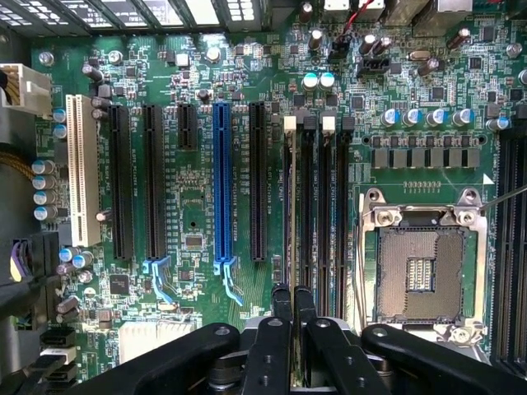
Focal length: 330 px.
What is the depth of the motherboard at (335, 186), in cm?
19.3
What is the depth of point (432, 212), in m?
0.189
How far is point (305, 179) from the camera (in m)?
0.188
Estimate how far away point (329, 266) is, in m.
0.192
